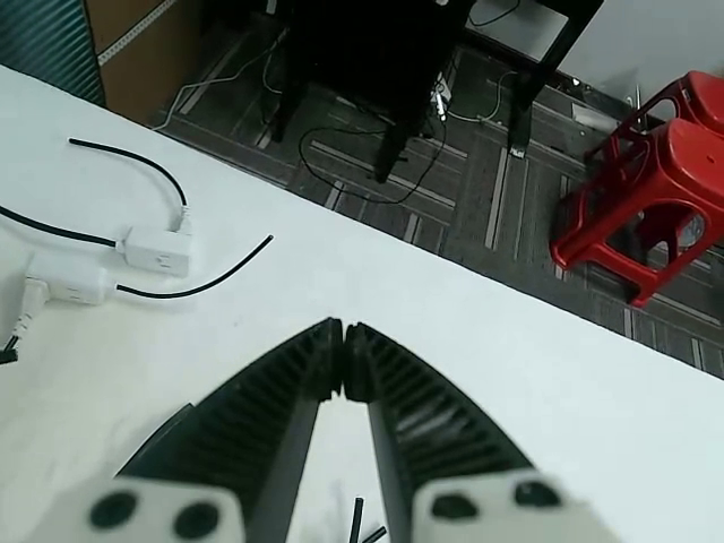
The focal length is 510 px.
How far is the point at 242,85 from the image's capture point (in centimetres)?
166.3

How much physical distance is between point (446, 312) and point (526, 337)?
82 mm

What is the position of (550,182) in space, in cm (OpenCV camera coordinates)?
(64.3, -32.4, 185.3)

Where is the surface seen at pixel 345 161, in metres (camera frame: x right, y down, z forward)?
(-0.087, -0.350, 1.608)

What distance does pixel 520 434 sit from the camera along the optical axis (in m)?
0.424

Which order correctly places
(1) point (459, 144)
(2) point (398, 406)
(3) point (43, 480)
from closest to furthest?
1. (2) point (398, 406)
2. (3) point (43, 480)
3. (1) point (459, 144)

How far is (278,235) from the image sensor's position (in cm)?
45.3

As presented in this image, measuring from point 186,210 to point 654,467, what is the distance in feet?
1.504

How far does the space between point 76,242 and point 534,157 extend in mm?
1769

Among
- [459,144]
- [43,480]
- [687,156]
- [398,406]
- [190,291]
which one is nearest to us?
[398,406]

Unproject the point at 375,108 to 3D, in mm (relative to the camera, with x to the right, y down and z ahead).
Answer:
(7, -559, 1740)

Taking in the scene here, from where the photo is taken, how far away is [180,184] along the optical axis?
1.476 ft

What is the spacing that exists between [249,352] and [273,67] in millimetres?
1578

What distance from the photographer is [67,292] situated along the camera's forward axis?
352 mm

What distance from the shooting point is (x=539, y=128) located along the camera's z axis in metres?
2.008

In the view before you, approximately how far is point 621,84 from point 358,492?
2.155 metres

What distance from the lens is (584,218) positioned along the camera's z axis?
5.287 ft

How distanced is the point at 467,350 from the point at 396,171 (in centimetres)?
126.1

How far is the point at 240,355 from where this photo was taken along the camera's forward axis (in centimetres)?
38.5

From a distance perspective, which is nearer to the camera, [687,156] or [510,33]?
[687,156]

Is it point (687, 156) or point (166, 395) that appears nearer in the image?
point (166, 395)

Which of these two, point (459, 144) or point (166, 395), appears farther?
point (459, 144)

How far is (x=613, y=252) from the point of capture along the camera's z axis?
1.571 metres
